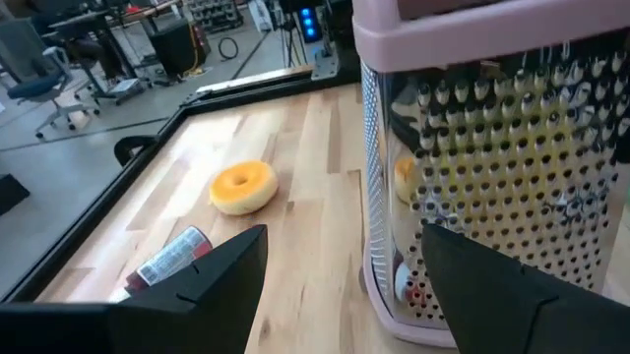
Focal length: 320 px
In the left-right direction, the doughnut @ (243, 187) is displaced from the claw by 98mm to the left.
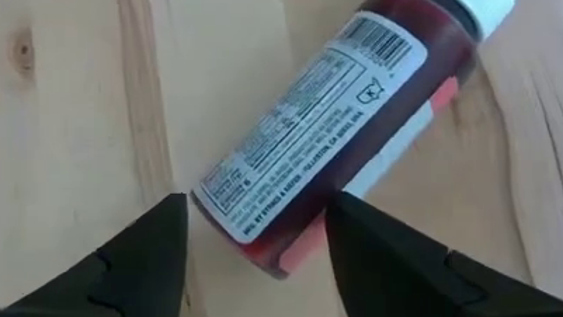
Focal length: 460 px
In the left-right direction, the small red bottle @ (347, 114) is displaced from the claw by 18mm to the right.
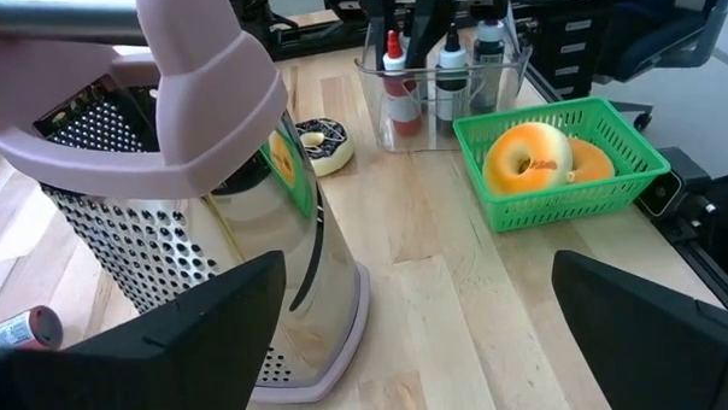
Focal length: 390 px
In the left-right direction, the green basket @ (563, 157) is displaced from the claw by 134mm to the right.
